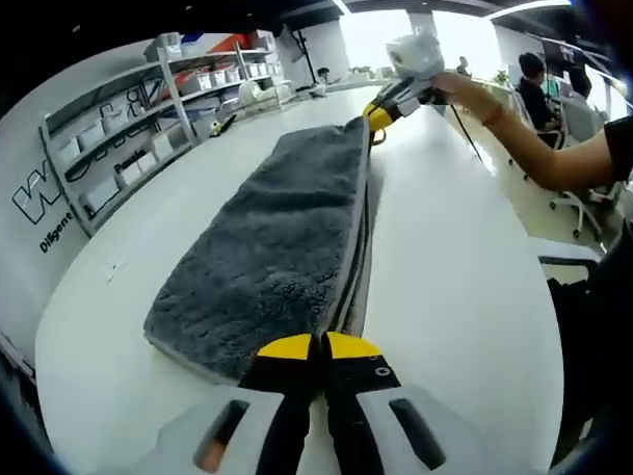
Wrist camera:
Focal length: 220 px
- viewer distance to the spot at (380, 401): 55 mm
- the spot at (423, 298) camera range: 132 mm
- camera-nearest of the spot at (242, 109) and the spot at (247, 67): The spot at (242, 109)
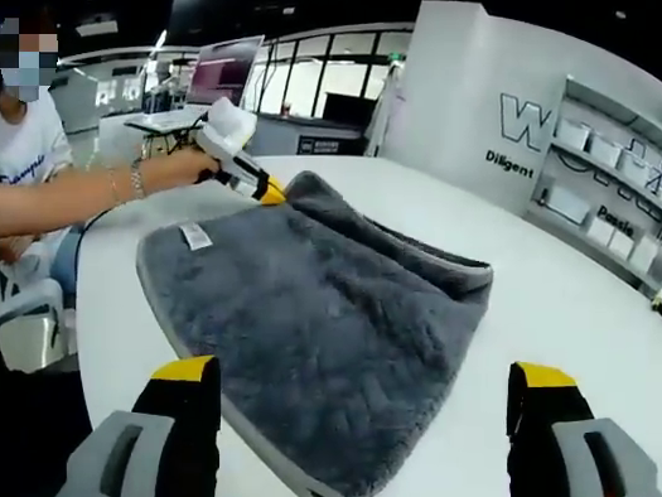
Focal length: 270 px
- viewer distance to the spot at (536, 149): 1815 mm
- the spot at (325, 85) camera range: 3840 mm
- camera-nearest of the spot at (226, 165) and the spot at (156, 128): The spot at (226, 165)
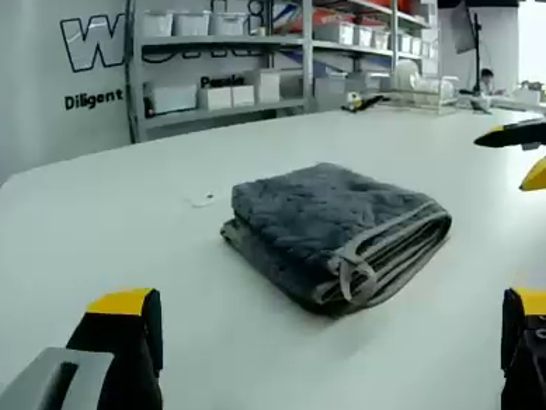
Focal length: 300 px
- viewer distance to the spot at (375, 281): 210 mm
- the spot at (451, 48) camera range: 4256 mm
- camera-nearest of the spot at (153, 225) and the spot at (298, 103): The spot at (153, 225)
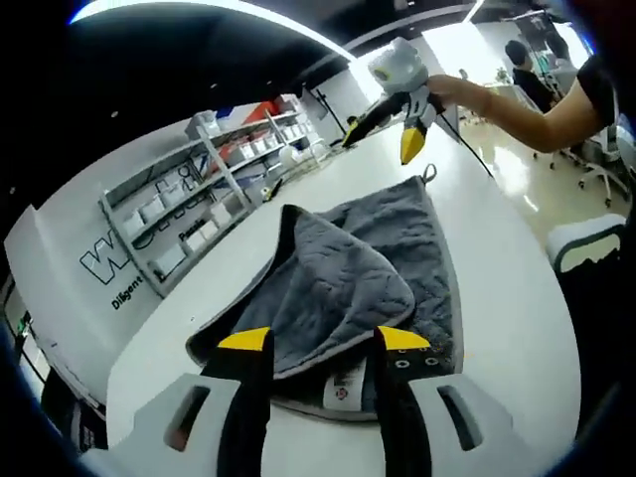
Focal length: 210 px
- viewer distance to the spot at (256, 168): 3580 mm
- the spot at (497, 223) camera range: 176 mm
- camera-nearest of the spot at (240, 230) and the spot at (248, 77): The spot at (240, 230)
